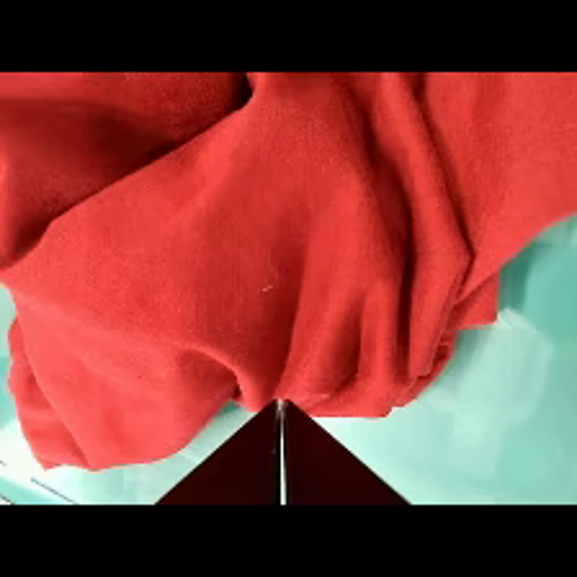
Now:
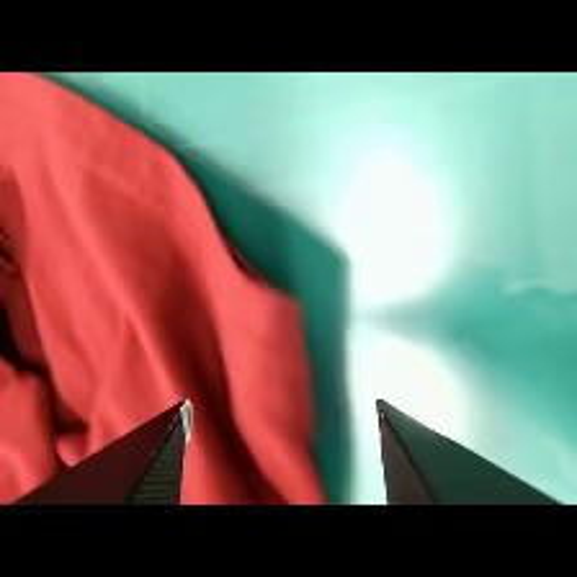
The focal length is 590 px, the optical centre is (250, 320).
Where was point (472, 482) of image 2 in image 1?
on the gripper
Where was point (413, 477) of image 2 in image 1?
on the gripper
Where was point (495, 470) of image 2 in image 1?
on the gripper
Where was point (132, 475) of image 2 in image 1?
on the gripper
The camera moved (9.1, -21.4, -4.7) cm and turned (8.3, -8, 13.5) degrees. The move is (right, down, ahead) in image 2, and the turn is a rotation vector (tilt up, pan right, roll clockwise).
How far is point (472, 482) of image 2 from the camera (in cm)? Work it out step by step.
Match in image 1: it moves with the camera, so can't triangulate
Depth ≈ 11.1 cm
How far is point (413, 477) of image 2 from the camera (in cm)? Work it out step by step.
Match in image 1: it moves with the camera, so can't triangulate
Depth ≈ 13.1 cm
